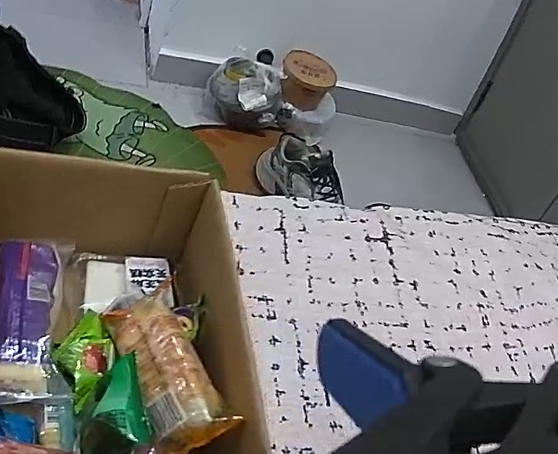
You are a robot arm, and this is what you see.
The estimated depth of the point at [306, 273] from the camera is 0.497 metres.
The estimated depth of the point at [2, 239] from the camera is 0.379 metres.
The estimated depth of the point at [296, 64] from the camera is 1.395 metres.
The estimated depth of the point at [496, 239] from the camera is 0.601 metres.
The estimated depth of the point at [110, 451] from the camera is 0.284 metres.
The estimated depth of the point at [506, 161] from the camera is 1.556 metres.
